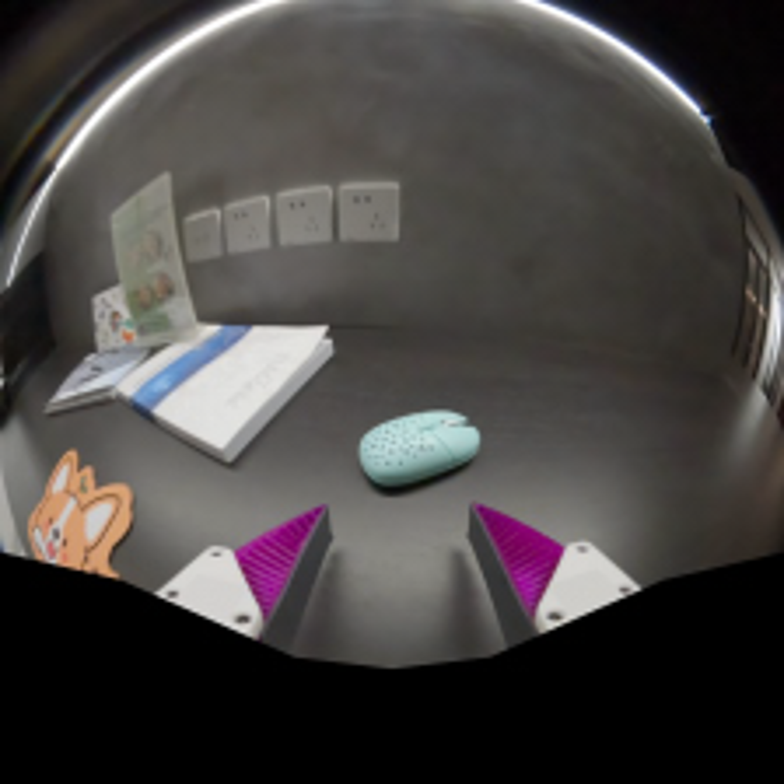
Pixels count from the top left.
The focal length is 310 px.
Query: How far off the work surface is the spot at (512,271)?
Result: 0.112 meters.
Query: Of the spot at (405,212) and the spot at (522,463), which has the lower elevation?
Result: The spot at (522,463).
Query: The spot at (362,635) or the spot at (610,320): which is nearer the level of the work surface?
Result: The spot at (362,635).
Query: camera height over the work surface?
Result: 0.202 meters.
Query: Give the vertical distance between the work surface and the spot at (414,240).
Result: 0.147 meters.
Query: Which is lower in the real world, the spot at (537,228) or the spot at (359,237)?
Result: The spot at (359,237).
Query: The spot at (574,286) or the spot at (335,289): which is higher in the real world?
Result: The spot at (574,286).
